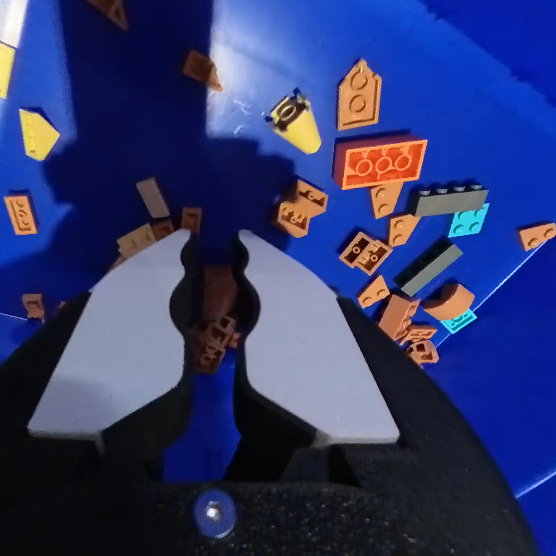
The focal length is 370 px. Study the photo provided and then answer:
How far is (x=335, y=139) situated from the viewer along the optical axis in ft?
0.49

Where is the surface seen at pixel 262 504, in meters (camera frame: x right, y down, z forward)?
(-0.003, 0.031, 0.053)

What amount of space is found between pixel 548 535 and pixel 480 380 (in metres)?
0.07

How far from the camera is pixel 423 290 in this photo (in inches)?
8.53

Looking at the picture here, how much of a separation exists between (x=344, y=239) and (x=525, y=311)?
0.355 feet

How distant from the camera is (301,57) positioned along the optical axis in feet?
0.42

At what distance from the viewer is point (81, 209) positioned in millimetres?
135

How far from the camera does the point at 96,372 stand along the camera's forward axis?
7.0 centimetres

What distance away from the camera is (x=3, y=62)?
3.89 inches

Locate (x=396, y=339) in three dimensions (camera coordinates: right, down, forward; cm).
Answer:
(6.4, 3.4, 22.8)

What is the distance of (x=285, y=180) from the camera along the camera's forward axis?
0.507 feet

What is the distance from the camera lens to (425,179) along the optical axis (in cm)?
17.4

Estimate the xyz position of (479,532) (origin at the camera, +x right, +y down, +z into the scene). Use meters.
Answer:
(0.028, 0.036, 0.061)

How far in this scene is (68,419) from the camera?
0.199ft
